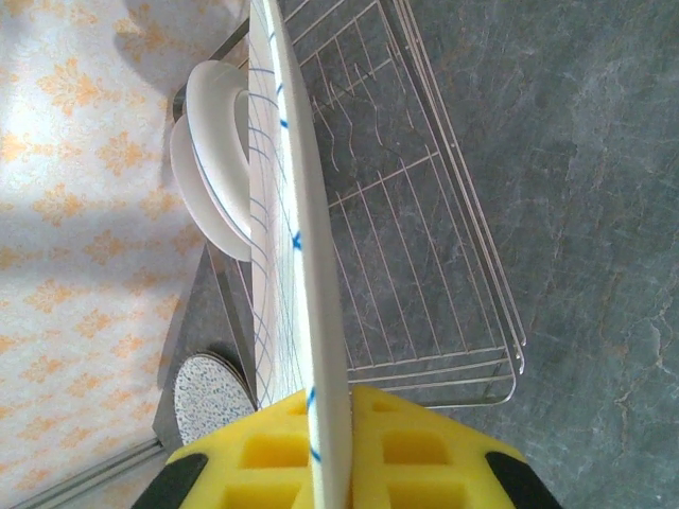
Question: Does the gap between the lens and the spot at (x=192, y=224) exceed 40 cm? Return a boolean.
Answer: True

Question: Does the gap between the lens and the spot at (x=427, y=118) exceed 26 cm? Return a boolean.
Answer: True

Question: Does the gap between the lens and the spot at (x=289, y=105) exceed 10 cm? Return a boolean.
Answer: False

Question: Does the gap between the lens and the spot at (x=98, y=25) exceed 60 cm? Return a boolean.
Answer: False

Question: Does the gap between the lens and the spot at (x=407, y=130) exceed 91 cm? Return a boolean.
Answer: False

